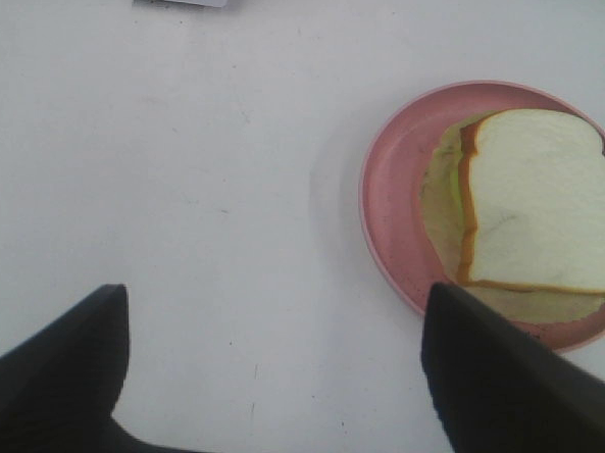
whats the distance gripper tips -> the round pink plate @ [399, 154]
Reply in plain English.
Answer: 30.5 cm, roughly.
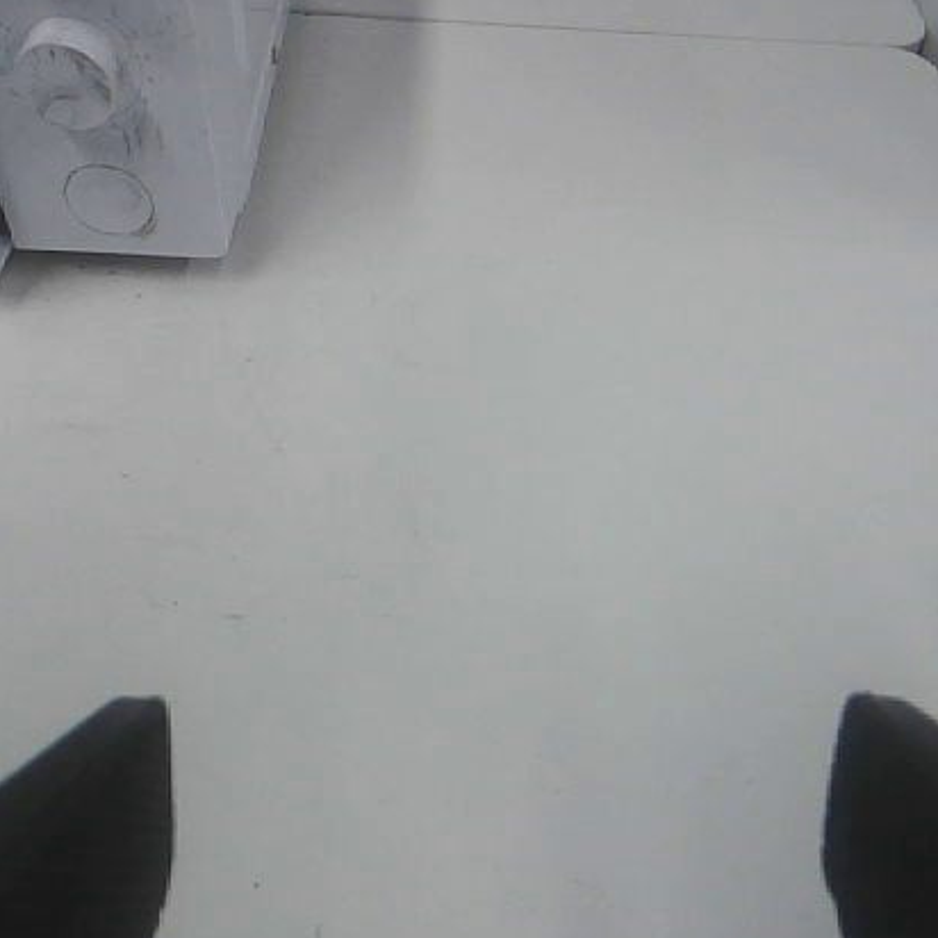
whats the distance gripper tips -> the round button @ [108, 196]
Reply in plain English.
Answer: 42.6 cm, roughly.
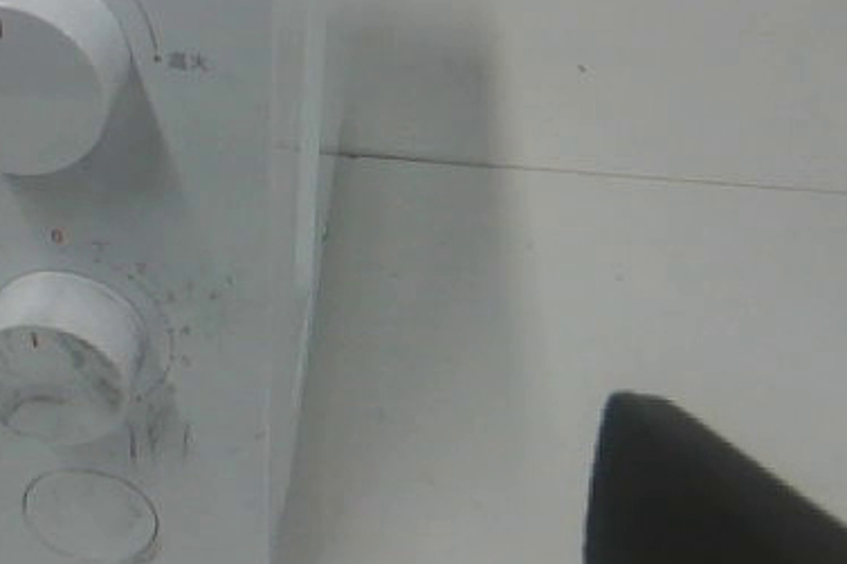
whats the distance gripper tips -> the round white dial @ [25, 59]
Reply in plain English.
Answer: 10.5 cm, roughly.
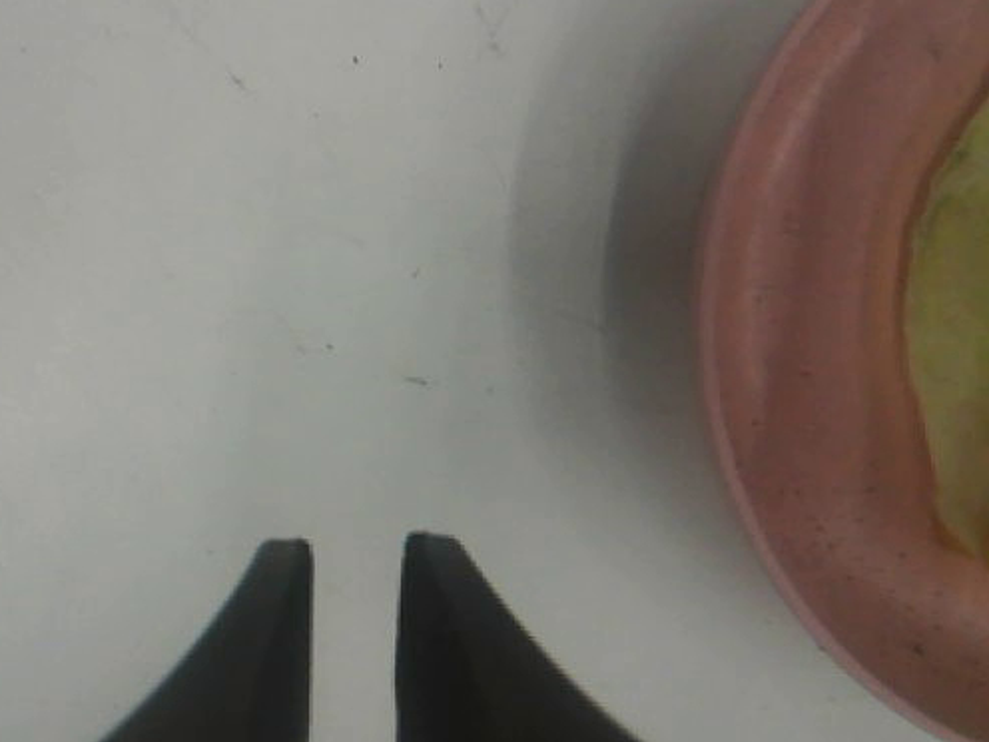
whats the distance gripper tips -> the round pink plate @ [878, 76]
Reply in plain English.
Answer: 19.8 cm, roughly.
